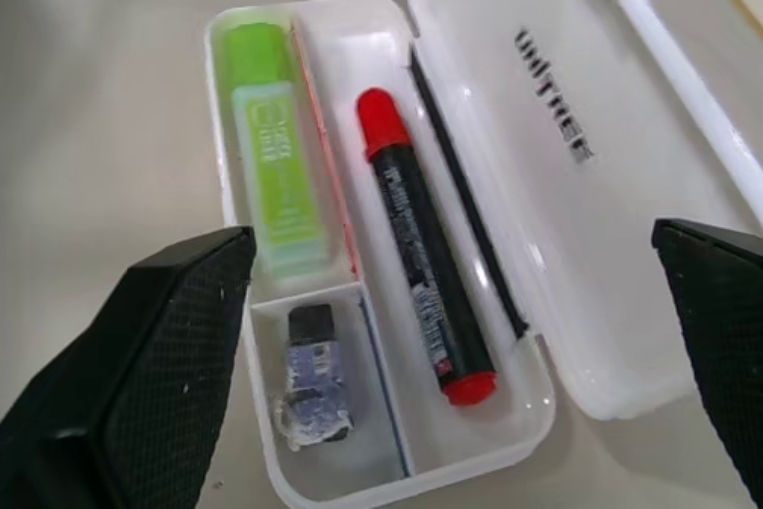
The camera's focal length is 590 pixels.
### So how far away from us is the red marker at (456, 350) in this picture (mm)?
181 millimeters

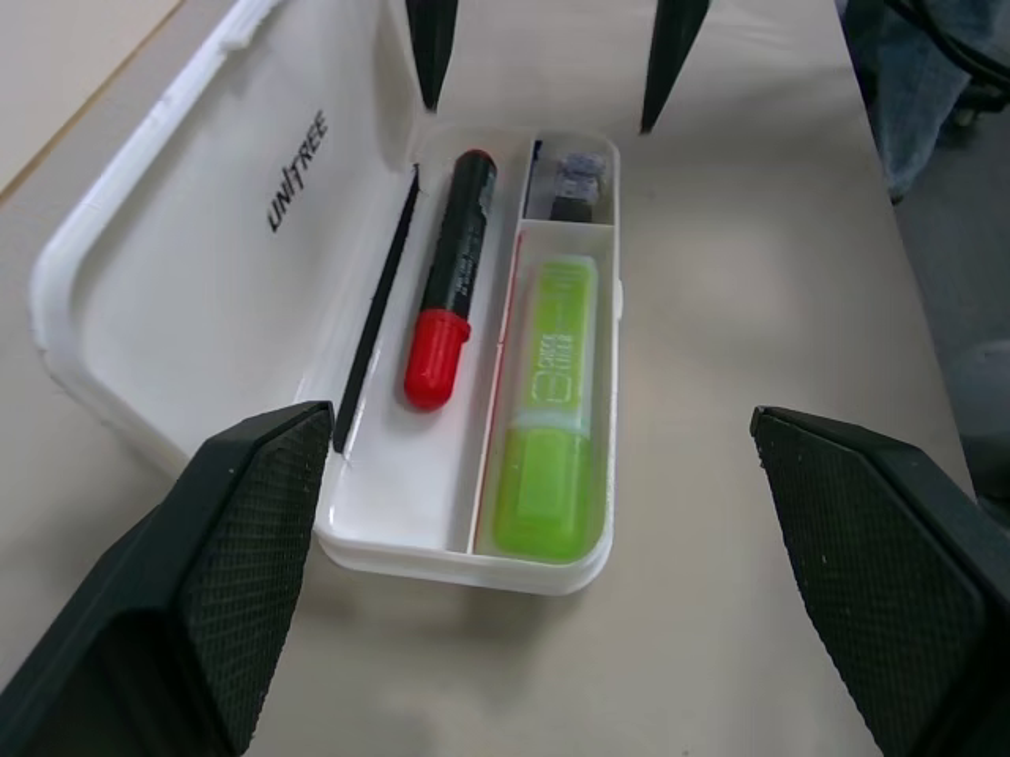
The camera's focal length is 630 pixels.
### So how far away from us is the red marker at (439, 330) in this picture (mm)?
202 millimeters

